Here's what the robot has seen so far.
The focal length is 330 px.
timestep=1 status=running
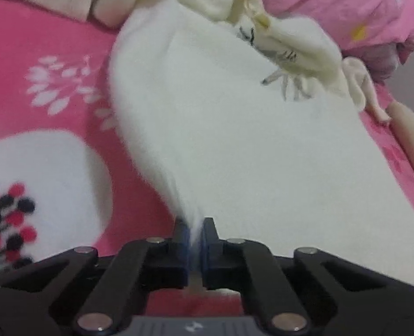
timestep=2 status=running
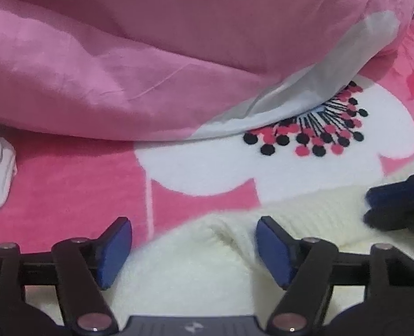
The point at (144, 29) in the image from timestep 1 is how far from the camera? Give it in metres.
0.297 meters
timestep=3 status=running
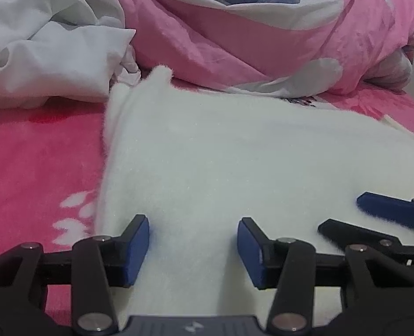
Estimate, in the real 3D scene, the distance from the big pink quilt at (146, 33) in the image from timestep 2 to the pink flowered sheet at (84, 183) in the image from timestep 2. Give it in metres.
0.094 meters
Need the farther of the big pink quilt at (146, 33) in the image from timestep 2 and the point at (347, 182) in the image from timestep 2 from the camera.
the point at (347, 182) in the image from timestep 2
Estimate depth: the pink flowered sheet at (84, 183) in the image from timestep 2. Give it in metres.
0.182 meters
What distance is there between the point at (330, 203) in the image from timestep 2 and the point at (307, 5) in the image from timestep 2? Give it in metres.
0.119 meters
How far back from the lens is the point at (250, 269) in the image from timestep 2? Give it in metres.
0.146 meters
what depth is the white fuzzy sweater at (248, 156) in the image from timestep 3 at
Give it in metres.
0.240 meters
